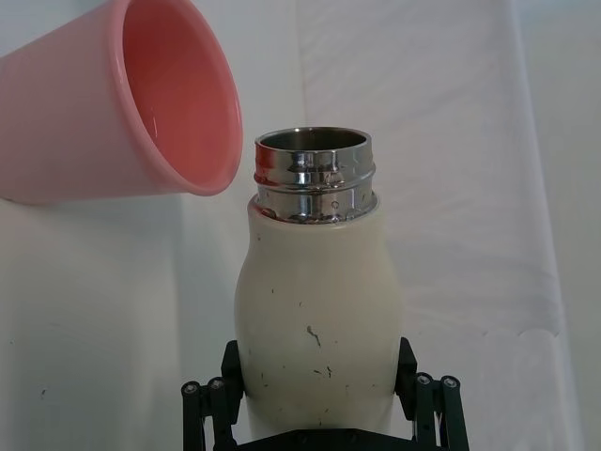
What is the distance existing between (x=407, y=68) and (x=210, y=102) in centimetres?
43.3

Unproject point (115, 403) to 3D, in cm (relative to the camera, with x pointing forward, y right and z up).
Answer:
(17.3, -8.9, -8.1)

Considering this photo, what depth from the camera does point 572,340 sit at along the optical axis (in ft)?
1.637

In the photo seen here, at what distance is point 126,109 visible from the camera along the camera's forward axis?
0.093 meters

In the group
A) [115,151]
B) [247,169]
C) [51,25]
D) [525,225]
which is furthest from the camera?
[525,225]

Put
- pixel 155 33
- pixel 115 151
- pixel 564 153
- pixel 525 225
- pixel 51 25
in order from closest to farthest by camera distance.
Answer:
pixel 115 151
pixel 155 33
pixel 51 25
pixel 525 225
pixel 564 153

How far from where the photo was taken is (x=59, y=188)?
4.92 inches

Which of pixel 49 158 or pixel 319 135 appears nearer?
pixel 49 158

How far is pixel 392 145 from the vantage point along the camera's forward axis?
1.662ft

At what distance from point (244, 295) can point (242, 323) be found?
0.45 inches

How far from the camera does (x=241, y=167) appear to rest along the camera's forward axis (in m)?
0.332

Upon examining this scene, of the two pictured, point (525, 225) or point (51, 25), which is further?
point (525, 225)

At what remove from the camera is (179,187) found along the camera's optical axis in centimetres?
11.1

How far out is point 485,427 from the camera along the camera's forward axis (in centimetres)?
44.1

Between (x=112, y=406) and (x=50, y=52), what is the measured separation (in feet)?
0.493

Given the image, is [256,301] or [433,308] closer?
[256,301]

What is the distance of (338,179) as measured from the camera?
11.4 cm

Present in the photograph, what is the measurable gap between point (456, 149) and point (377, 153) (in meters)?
0.102

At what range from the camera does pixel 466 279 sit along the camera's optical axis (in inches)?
18.30

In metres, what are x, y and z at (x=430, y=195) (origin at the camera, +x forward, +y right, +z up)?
(0.487, 0.167, 0.047)

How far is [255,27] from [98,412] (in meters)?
0.395

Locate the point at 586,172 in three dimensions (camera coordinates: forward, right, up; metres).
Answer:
(0.516, 0.398, 0.083)

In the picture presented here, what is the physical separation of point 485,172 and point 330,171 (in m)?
0.422
